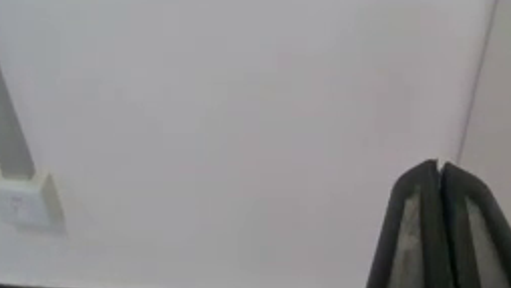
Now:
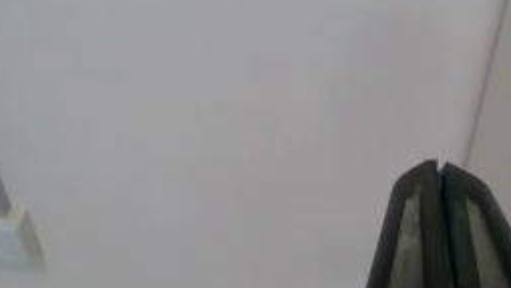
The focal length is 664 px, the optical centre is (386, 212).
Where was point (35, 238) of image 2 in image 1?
[57, 202]
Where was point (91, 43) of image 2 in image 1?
[117, 11]
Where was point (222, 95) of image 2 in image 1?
[238, 62]
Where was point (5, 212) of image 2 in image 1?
[29, 175]
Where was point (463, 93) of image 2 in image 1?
[464, 61]
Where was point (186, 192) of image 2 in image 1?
[202, 157]
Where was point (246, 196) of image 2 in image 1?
[259, 161]
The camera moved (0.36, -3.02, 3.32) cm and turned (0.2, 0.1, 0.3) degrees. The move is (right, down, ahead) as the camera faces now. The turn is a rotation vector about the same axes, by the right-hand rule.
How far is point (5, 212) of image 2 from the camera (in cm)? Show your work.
Same point in image 1: (29, 175)
Lens distortion: small
With the camera's turn undone = (29, 175) rotated by (-0.2, -0.1, -0.3) degrees = (27, 179)
Parallax in y = 179 − 212 = -33 px
Pixels from centre = 179 − 212 = -33 px
Depth = (focal length × move down − pixels from centre × move ahead) ÷ parallax = (664 × (-3.02) − (-33) × 3.32) ÷ (-33) = (-2005.28 − (-109.56)) ÷ (-33) = -1895.72 ÷ (-33) = 57.4 cm
